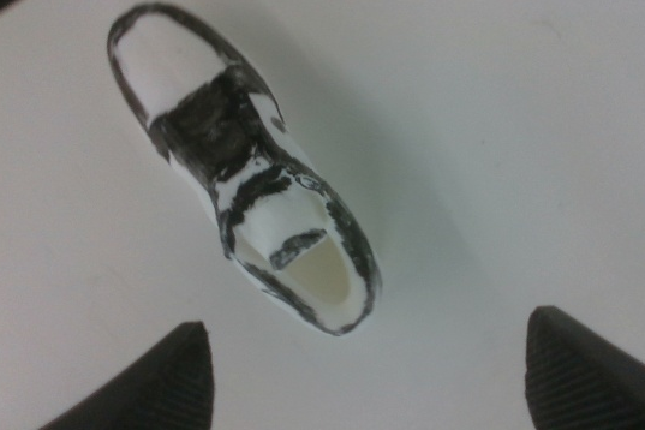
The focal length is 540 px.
Input: Does the direction the gripper faces take it within 2.3 centimeters of the shoe?
A: Yes
B: No
Output: B: No
Input: Quick check: fingertips to the shoe, along the approach axis, how far?
A: 18 centimeters
B: 10 centimeters
Output: B: 10 centimeters
